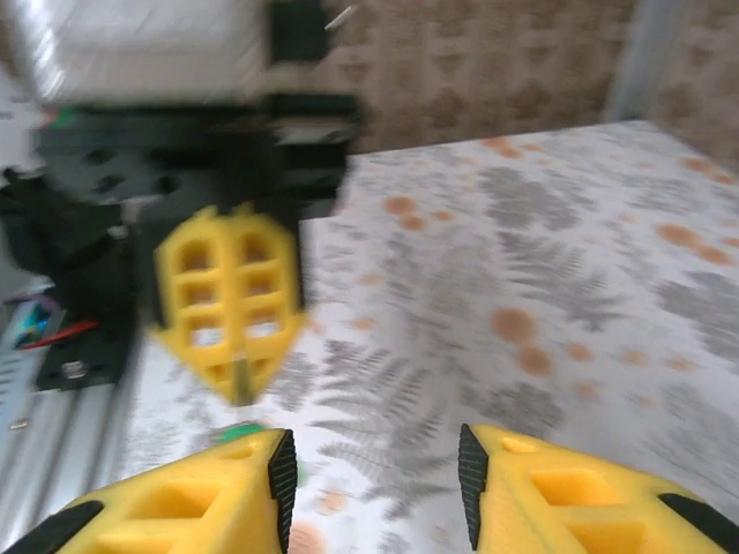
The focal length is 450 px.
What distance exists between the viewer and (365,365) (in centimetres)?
37.2

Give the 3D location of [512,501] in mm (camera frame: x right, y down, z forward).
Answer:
(20, 32, 63)

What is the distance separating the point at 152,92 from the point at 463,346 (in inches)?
13.15

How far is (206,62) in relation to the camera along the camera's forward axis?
0.270 ft

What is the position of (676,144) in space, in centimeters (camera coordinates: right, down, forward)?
(43.6, -19.0, 64.1)

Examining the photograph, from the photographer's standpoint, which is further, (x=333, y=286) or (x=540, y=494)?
(x=333, y=286)

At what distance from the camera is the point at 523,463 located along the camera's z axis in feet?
0.236

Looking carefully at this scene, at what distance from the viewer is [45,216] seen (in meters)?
0.325

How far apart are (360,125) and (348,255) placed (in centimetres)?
31.8

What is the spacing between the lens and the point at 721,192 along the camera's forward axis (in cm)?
54.3

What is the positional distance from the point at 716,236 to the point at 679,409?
0.825ft

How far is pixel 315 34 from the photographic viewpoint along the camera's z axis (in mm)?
89

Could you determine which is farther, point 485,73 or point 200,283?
point 485,73

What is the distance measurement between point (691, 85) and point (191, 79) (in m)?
0.804

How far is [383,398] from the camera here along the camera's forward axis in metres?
0.347

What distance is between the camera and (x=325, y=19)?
0.088 metres

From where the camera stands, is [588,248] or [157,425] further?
[588,248]
